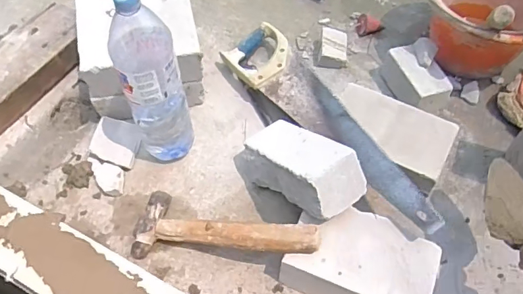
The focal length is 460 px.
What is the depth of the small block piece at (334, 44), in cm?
93.3
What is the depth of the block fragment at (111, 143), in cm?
81.7
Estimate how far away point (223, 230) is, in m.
0.661
